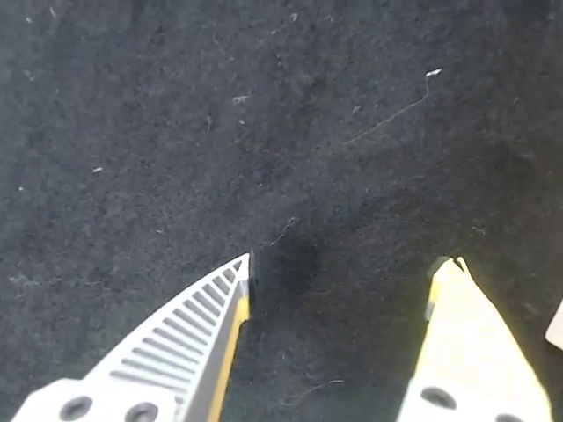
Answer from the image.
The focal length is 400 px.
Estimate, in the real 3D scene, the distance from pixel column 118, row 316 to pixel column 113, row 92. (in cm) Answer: ~8.0 centimeters
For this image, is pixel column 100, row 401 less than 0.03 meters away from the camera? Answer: nope
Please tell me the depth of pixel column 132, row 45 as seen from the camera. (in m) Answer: ~0.138 meters
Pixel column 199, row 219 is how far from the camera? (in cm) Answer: ~14.2 centimeters
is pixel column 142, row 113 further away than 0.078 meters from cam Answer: yep
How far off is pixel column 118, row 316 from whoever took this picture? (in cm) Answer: ~14.6 centimeters
